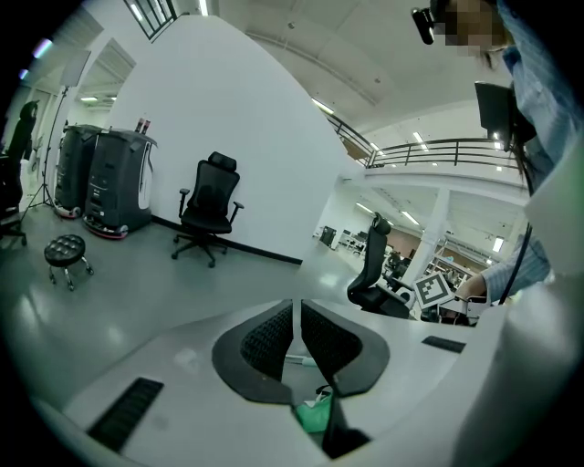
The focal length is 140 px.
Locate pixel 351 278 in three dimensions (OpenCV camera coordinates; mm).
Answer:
(1245, 994, 2813)

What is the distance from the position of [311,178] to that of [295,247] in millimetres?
1136

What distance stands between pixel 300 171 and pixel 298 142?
0.422 metres

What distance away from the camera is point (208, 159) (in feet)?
4.622

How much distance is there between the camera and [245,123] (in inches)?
57.33

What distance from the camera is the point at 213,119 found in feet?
4.288

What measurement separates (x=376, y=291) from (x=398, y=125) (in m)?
6.422

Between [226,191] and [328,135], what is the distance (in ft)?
5.552

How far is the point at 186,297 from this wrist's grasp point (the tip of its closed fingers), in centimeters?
120.0

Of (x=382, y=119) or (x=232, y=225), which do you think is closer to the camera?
(x=232, y=225)

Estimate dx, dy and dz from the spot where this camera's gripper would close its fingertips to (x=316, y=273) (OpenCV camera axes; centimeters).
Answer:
(36.8, 65.0, 225.0)

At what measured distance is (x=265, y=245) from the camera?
2104 millimetres

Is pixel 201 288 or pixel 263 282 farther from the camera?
pixel 263 282

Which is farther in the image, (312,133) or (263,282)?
(312,133)

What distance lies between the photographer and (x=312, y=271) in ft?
7.809

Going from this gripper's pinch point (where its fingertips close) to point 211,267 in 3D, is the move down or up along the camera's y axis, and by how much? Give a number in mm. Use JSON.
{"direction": "down", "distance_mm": 317}

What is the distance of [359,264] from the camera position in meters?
4.524

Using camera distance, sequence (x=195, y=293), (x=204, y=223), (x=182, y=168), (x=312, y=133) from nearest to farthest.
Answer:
1. (x=195, y=293)
2. (x=204, y=223)
3. (x=182, y=168)
4. (x=312, y=133)

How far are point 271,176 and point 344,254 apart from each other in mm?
4120

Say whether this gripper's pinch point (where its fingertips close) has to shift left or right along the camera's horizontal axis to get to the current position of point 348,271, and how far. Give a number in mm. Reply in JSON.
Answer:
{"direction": "right", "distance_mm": 1314}

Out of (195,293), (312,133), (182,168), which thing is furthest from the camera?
(312,133)

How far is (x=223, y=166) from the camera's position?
4.890 ft

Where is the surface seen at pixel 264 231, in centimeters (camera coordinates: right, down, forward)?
(-45.7, -3.2, 202.6)

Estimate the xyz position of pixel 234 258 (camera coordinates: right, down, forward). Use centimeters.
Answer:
(-78.9, 33.4, 171.9)

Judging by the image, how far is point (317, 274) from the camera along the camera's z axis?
2.357m

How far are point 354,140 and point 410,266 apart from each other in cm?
381.1

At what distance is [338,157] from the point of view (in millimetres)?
1992
